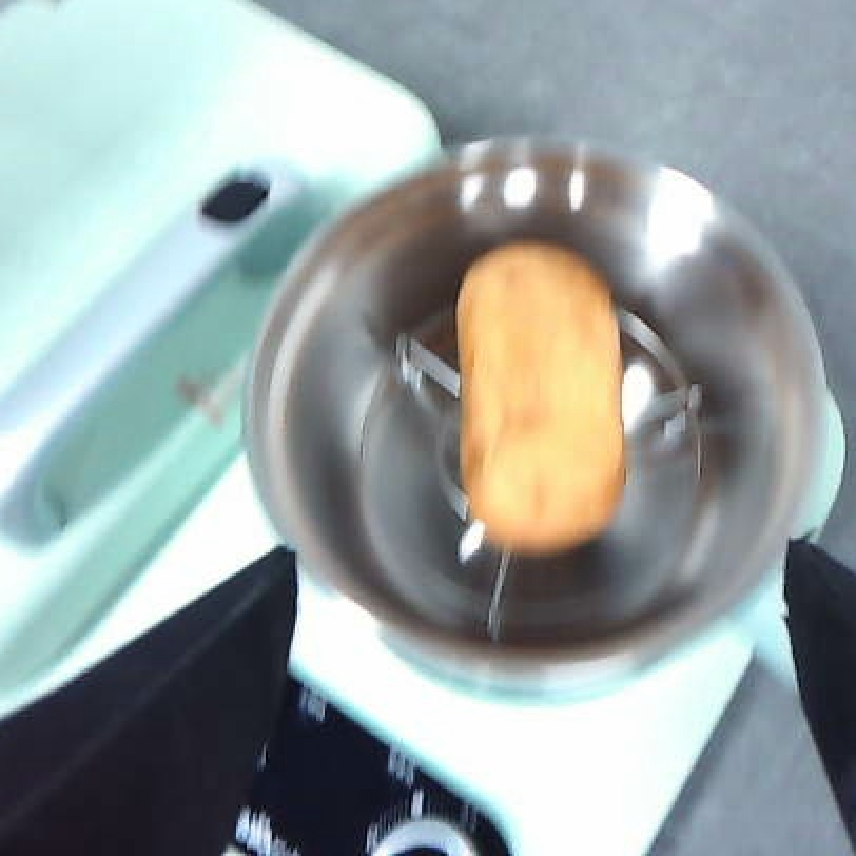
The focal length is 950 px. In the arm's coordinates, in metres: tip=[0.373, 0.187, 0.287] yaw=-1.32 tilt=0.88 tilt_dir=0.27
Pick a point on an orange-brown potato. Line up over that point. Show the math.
Orange-brown potato: at (538, 340)
Spot straight below the gripper: (548, 749)
Error right in the picture ≈ -0.003 m
Error up in the picture ≈ 0.095 m
Picture right, in the arm's axes = (cos(yaw), sin(yaw)) = (cos(-1.32), sin(-1.32)) = (0.248, -0.969)
Picture up, in the arm's axes = (-sin(yaw), cos(yaw)) = (0.969, 0.248)
Move = error right · picture right + error up · picture up = -0.003 · (0.248, -0.969) + 0.095 · (0.969, 0.248) = (0.091, 0.026) m
Goal = tip + move = (0.373, 0.187) + (0.091, 0.026) = (0.464, 0.213) m
Distance to move = √(0.091² + 0.026²) = 0.095 m
Lined up before the move (within 0.02 m)? 0.095 ≥ 0.02, so no
